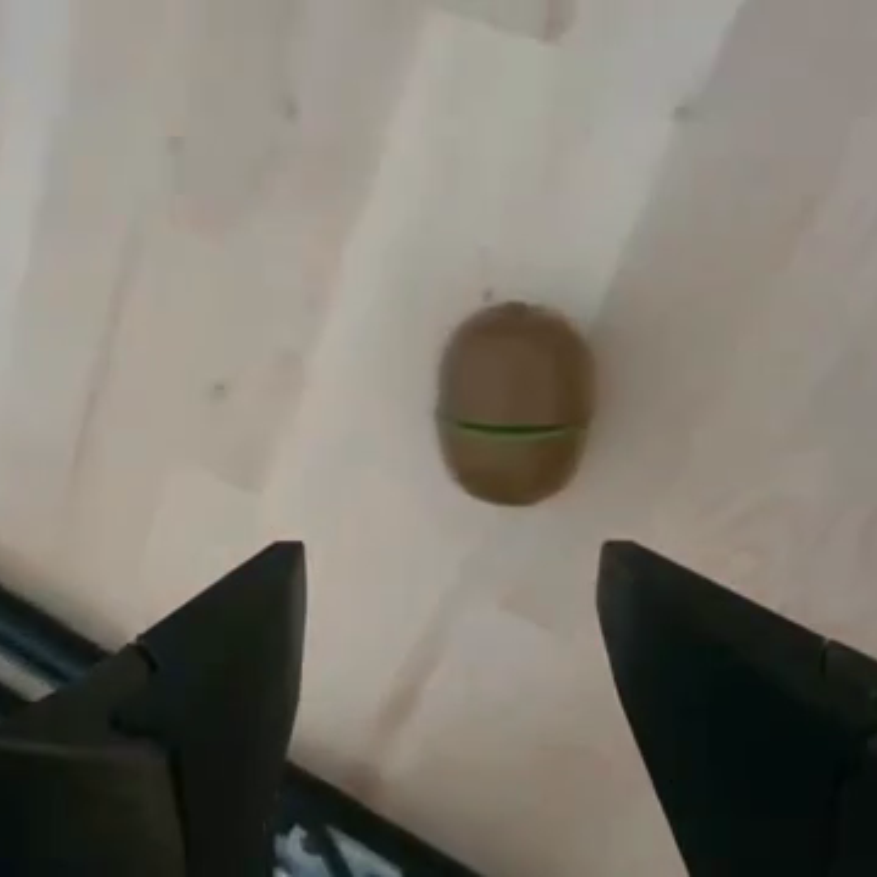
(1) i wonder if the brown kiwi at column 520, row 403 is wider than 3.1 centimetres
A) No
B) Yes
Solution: B
